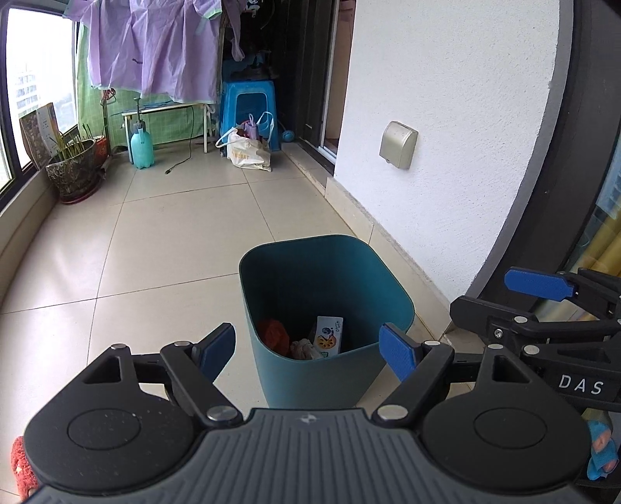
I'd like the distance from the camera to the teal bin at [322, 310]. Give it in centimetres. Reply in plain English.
The teal bin at [322, 310] is at a depth of 57.9cm.
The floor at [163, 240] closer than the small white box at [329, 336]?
no
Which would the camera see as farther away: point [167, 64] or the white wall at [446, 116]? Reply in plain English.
Given point [167, 64] and the white wall at [446, 116], the farther one from the lens is point [167, 64].
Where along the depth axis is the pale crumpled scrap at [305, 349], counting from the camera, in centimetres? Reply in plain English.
The camera sees the pale crumpled scrap at [305, 349] at a depth of 48.9cm.
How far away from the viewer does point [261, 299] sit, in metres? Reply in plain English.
The estimated depth of point [261, 299] from the camera is 0.495m.
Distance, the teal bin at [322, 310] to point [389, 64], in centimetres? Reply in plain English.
The straight-line distance between the teal bin at [322, 310] and point [389, 64] is 67.6cm.
